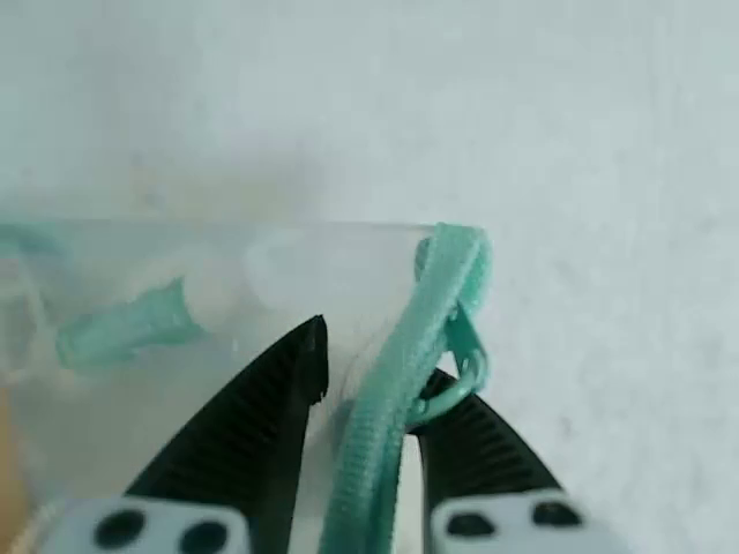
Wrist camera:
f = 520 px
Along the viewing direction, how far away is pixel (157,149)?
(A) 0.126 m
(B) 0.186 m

(B) 0.186 m

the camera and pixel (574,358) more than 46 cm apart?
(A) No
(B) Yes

(A) No

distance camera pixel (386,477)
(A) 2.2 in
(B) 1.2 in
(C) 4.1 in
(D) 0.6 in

(C) 4.1 in

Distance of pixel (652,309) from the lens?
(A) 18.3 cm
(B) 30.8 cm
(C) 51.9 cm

(A) 18.3 cm

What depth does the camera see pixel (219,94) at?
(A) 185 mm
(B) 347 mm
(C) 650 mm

(A) 185 mm

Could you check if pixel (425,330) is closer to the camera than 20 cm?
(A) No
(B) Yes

(B) Yes

